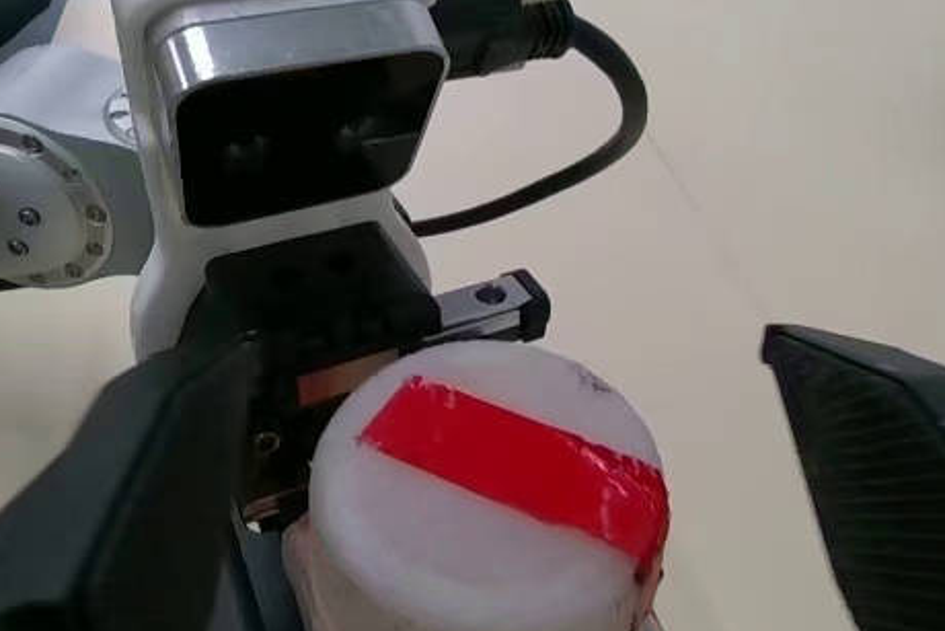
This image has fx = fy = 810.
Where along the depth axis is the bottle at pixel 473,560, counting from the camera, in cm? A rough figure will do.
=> around 9cm
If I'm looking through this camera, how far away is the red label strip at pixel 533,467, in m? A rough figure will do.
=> around 0.09m
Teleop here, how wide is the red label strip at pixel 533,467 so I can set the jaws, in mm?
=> around 11mm
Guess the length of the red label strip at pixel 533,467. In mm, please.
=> around 36mm
